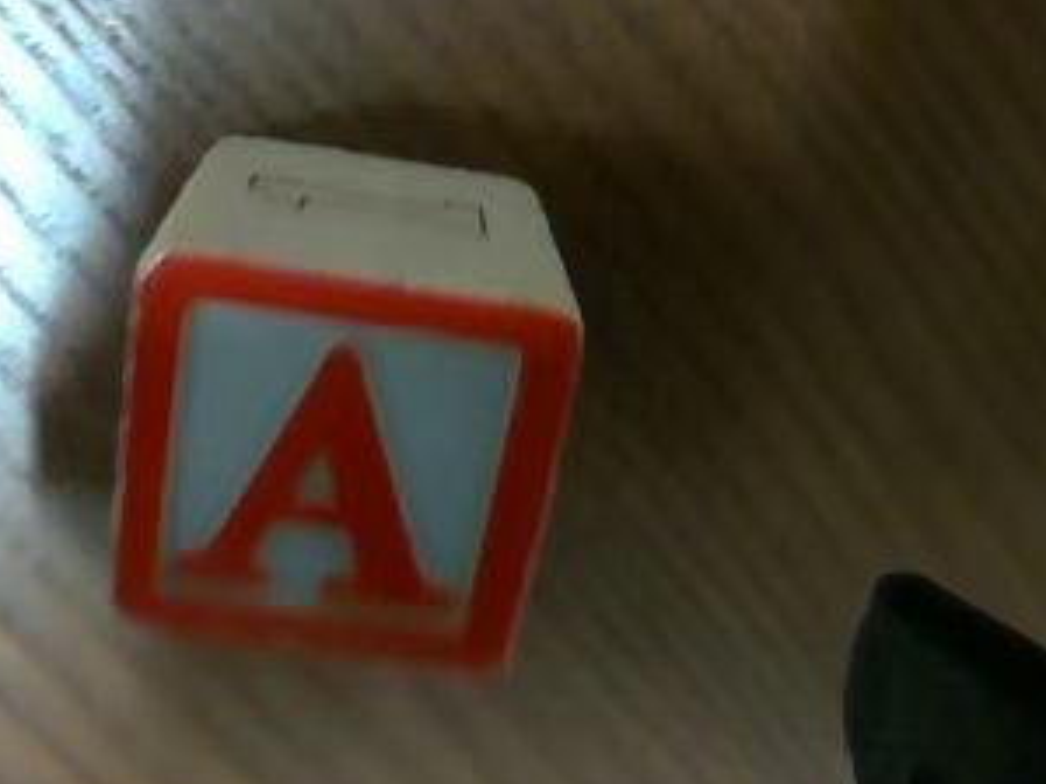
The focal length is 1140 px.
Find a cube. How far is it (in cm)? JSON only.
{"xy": [355, 309], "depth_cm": 7.5}
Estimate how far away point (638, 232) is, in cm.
10.5
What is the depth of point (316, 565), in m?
0.08
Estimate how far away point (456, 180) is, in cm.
10.0
